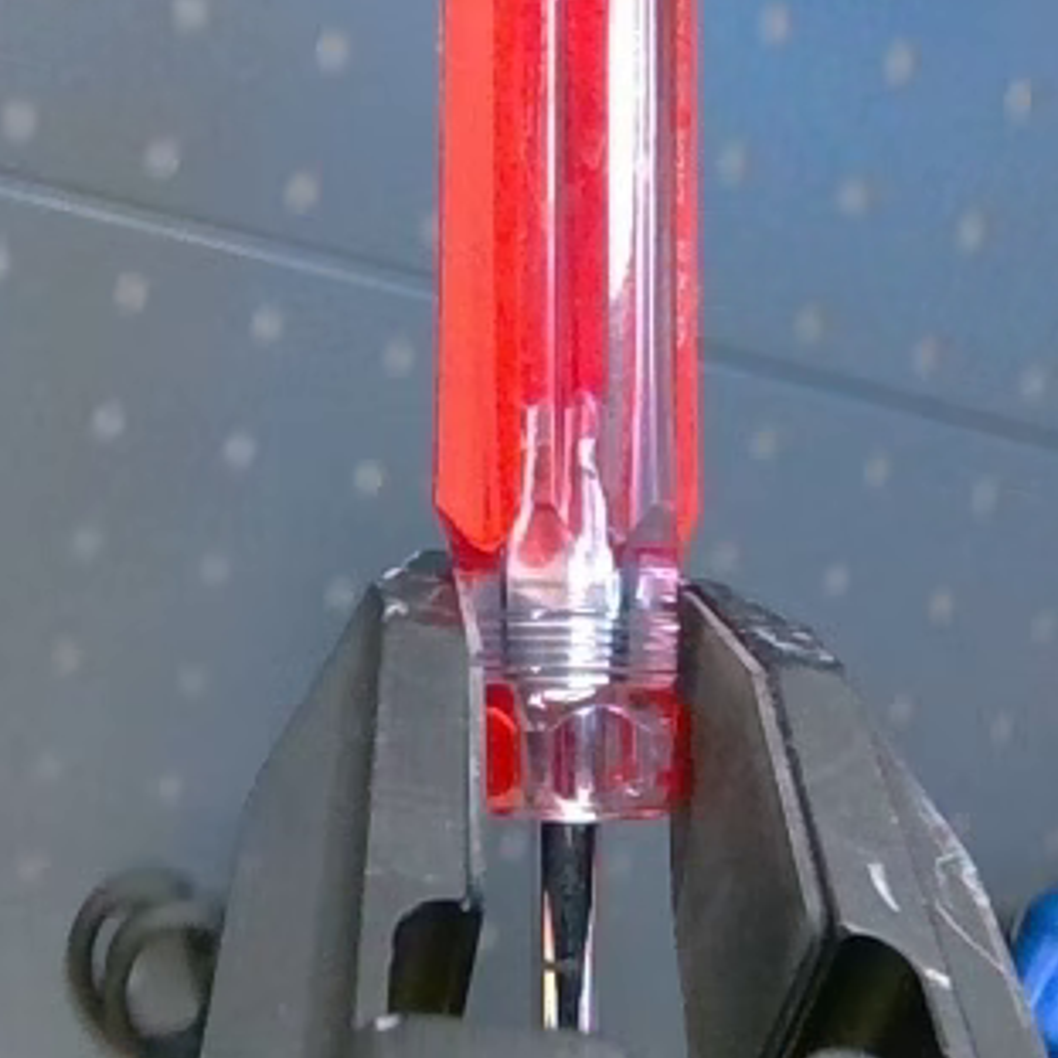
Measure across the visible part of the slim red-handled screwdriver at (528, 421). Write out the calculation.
True size: about 2.2 cm
Endpoints: (437, 421), (695, 421)
Size in the image = 695 - 437 = 258 px
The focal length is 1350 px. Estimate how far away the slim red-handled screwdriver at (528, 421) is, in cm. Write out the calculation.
Distance from the camera = focal length * true size / size in the image = 1350 * 2.2 / 258 = 11.5 cm
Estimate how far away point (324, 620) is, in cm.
25.4
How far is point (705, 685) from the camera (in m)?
0.111
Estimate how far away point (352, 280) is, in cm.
23.3
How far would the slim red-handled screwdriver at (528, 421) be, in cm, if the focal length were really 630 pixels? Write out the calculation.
Distance from the camera = focal length * true size / size in the image = 630 * 2.2 / 258 = 5.4 cm
